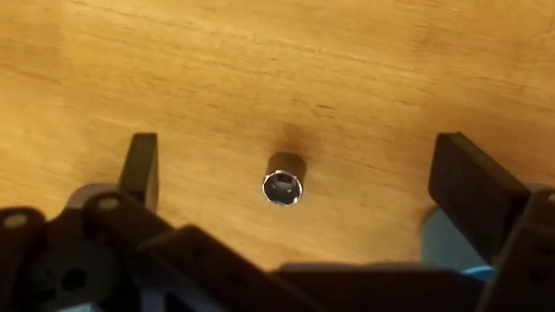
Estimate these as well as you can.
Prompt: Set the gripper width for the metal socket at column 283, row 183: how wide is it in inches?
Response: 1.0 inches

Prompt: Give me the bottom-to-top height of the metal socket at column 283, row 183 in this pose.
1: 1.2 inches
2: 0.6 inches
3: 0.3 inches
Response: 1

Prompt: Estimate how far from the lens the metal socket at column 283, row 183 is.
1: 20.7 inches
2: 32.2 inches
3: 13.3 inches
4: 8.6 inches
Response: 3

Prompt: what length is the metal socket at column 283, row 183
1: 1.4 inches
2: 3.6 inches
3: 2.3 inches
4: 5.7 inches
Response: 1

